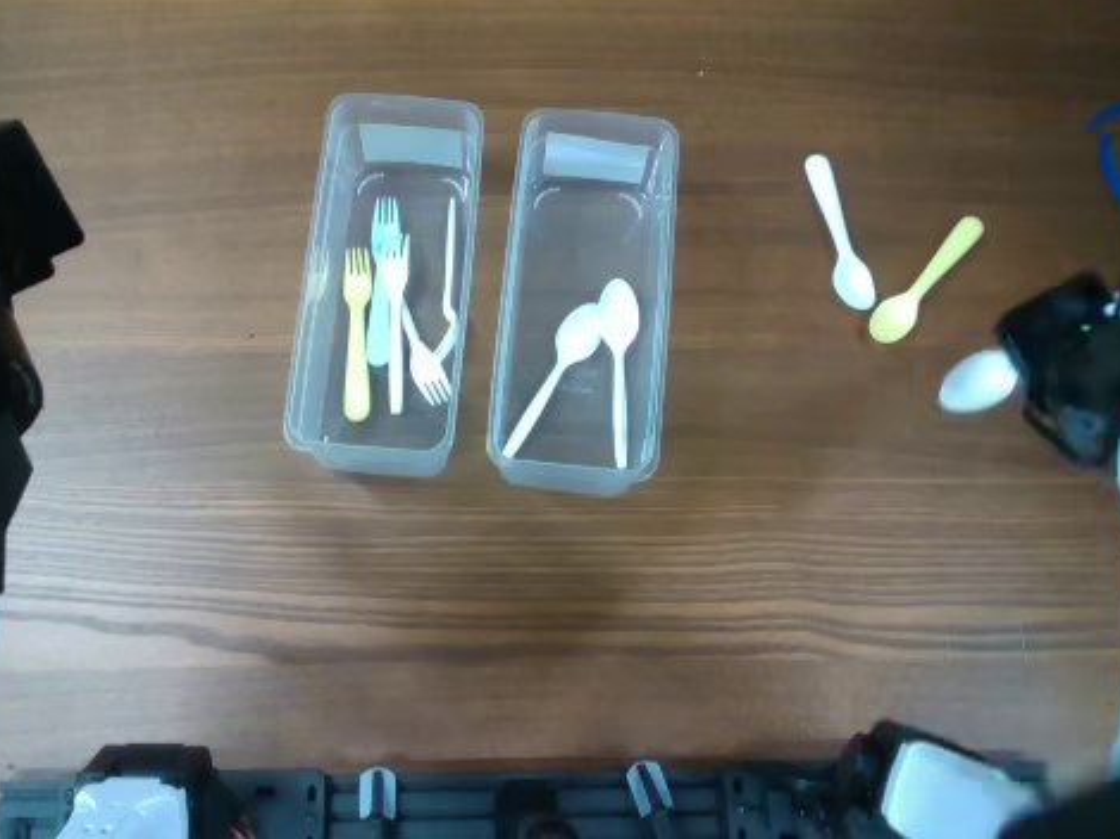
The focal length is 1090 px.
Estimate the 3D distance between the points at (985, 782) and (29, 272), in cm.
56.1
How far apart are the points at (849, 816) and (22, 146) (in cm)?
65.7
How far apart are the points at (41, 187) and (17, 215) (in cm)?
2.6
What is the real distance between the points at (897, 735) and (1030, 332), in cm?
27.0
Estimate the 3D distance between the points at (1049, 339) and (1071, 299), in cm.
2.8
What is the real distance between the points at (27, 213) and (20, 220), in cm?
2.3
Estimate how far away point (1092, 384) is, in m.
0.55
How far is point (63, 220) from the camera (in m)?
0.54
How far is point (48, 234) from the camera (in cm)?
54.4
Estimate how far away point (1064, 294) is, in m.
0.68
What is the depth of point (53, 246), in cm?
54.9
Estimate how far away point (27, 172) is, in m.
0.52
